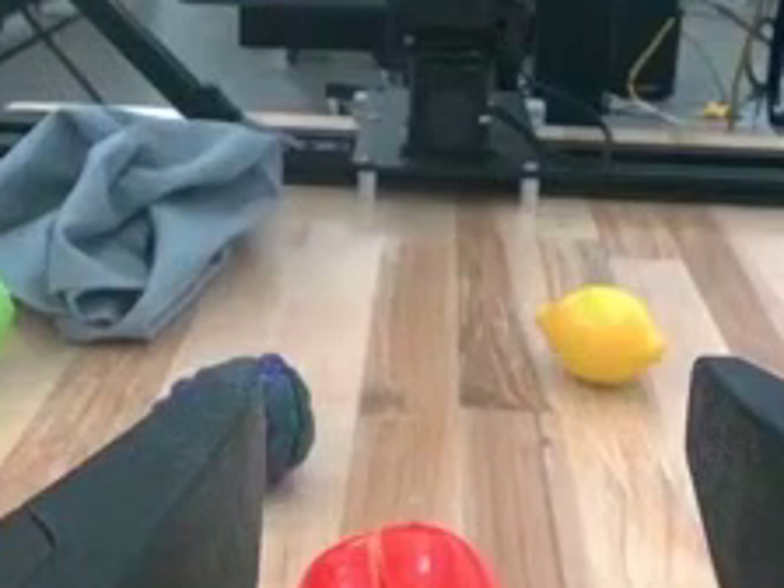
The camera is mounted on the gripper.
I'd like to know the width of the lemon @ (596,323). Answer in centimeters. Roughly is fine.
4 centimeters
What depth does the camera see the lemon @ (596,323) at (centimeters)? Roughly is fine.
50 centimeters
